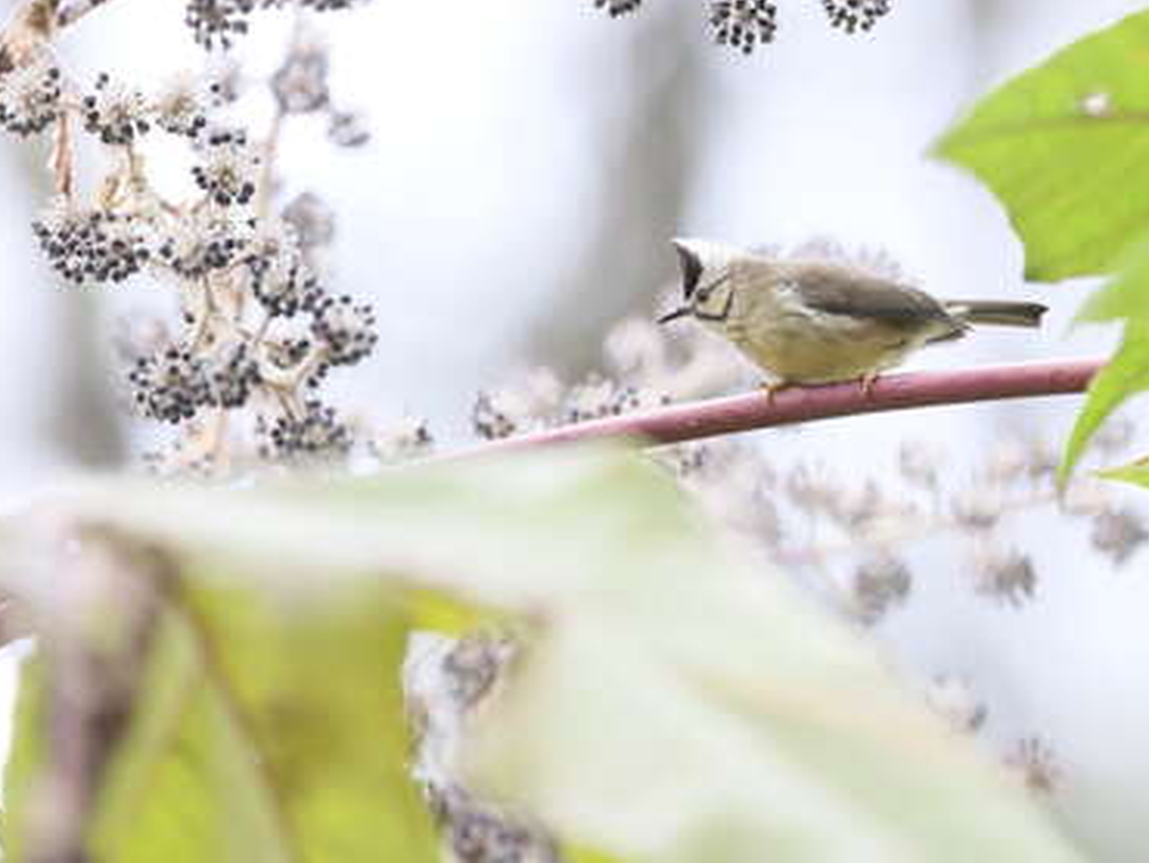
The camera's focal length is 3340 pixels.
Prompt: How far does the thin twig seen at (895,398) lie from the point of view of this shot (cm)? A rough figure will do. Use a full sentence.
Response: The distance from the camera to the thin twig seen at (895,398) is 96 cm.

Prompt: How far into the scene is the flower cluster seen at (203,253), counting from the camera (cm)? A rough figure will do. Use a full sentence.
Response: From the lens, the flower cluster seen at (203,253) is about 110 cm away.

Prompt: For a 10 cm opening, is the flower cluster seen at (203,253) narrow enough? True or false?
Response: True.

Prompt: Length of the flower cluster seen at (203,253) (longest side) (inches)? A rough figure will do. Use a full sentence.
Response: The estimate for the length of the flower cluster seen at (203,253) is 6 in.

